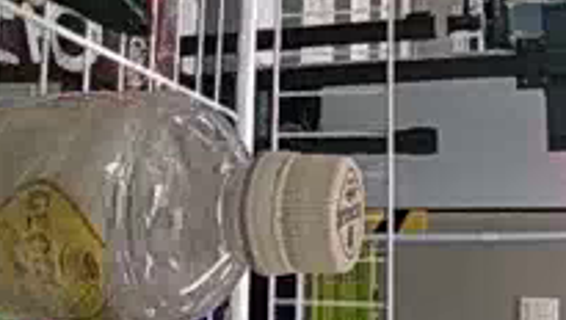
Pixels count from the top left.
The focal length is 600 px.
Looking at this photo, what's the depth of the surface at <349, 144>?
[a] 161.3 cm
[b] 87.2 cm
a

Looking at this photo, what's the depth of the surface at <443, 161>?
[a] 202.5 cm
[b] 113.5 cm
a

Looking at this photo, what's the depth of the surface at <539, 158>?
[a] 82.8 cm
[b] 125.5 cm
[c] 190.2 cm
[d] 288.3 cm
c

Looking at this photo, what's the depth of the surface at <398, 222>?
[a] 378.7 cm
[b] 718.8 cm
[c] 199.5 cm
c

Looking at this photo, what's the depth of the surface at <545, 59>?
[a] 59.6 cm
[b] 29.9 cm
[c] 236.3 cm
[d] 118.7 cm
d

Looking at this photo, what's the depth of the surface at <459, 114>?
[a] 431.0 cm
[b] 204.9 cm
b

